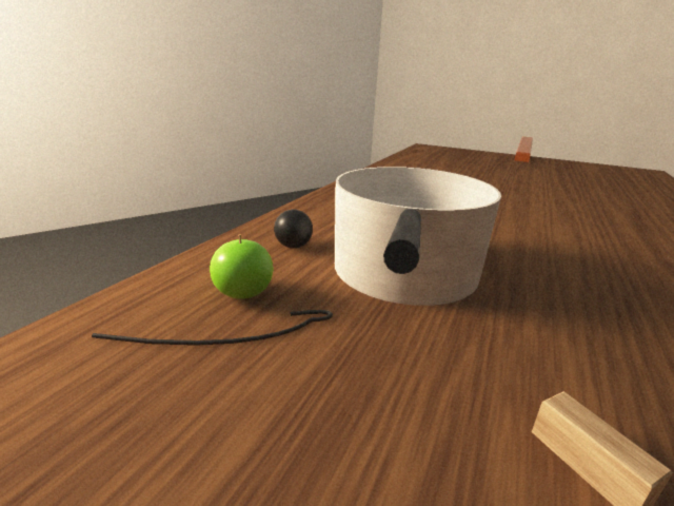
How much distance separates the camera from the pot at 441,233 (cm)? No need to be exact. Digits only.
Answer: 40
i need the depth for the ball at 293,229
Report lengths in cm. No need to be exact. Digits only.
Answer: 53
Give the depth of the block at 599,452 relative to the camera. Report lengths in cm. No need to be exact. Digits only.
Answer: 24
Does pixel 350,317 fall at a range of less than 24 centimetres from the camera? Write 1 for yes and 0 for no.
Answer: 0
what is distance of pixel 97,252 to the camera
Report lengths in cm. No need to be exact. Digits only.
Answer: 212
Could you estimate how far pixel 393,417 is from the camera (cm)? No need to be exact. Digits only.
Answer: 29
Tell me how far into the scene pixel 489,230 sits, measured from the camera. Report lengths in cm. No need to be exact. Digits only.
Answer: 44
